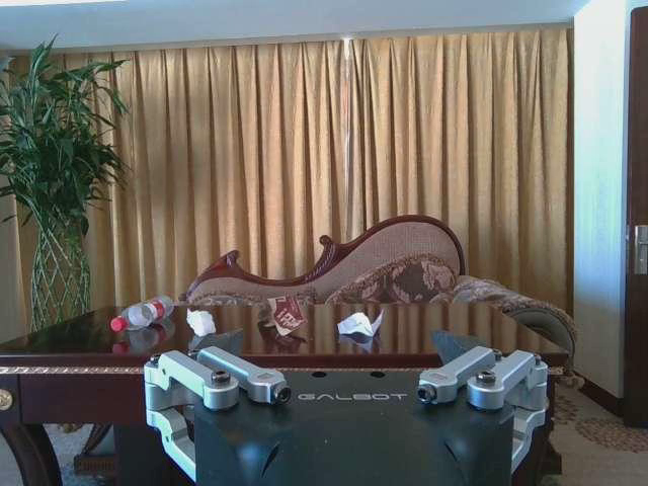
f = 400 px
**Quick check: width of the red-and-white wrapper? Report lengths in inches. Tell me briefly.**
roughly 2.9 inches

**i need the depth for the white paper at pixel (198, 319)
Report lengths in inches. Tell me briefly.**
I'd estimate 36.1 inches.

